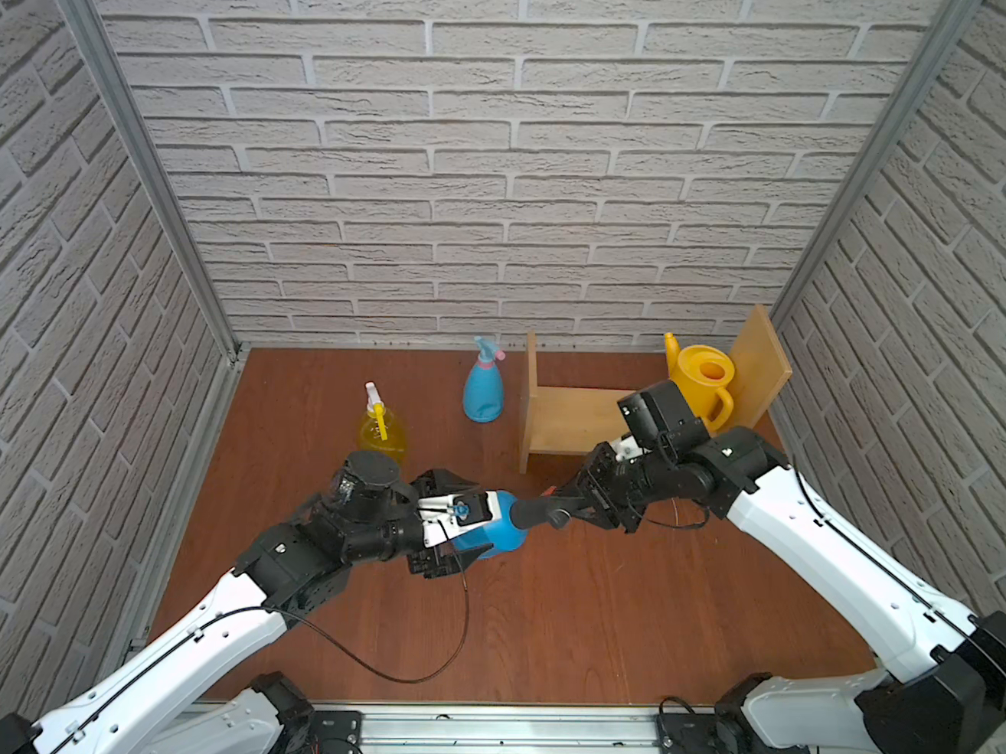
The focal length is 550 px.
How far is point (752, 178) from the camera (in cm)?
96.4
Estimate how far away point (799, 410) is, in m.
1.130
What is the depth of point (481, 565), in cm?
92.5
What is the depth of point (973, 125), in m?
0.743
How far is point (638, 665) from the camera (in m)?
0.824
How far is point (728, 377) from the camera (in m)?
0.930
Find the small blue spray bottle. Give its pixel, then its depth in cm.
(482, 395), 105.4 cm
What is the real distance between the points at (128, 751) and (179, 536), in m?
0.593
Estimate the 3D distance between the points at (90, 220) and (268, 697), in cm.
70.1
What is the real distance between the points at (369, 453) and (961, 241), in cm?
84.4
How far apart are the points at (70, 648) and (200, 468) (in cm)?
36.3
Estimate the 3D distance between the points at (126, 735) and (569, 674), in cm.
59.5
